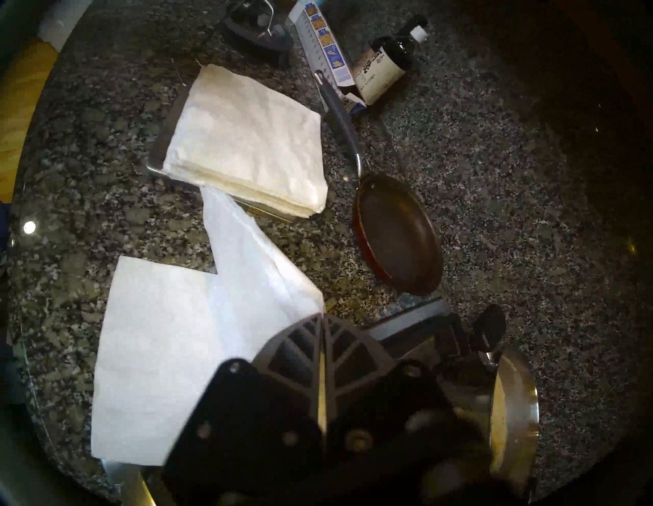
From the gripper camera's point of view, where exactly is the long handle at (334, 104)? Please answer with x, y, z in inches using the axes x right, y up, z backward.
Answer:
(0.7, 8.8, -14.3)
